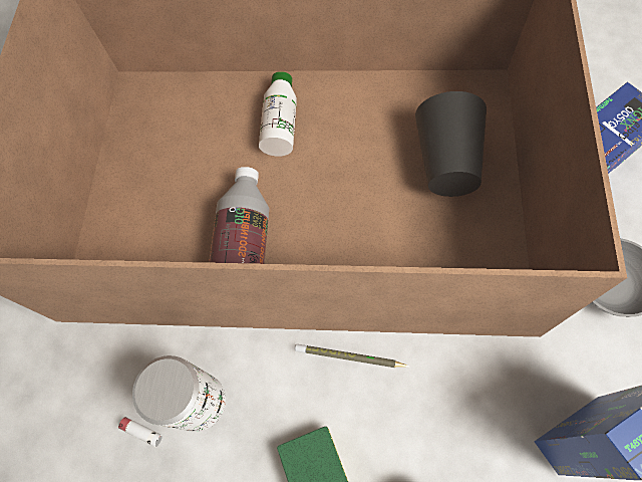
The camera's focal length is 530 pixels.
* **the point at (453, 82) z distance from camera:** 77.5 centimetres.
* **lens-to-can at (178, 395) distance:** 51.0 centimetres.
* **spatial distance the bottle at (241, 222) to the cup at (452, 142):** 27.4 centimetres.
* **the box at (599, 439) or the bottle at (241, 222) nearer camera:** The box.
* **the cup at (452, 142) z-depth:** 64.1 centimetres.
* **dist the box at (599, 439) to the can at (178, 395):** 37.4 centimetres.
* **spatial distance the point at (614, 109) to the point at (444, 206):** 23.6 centimetres.
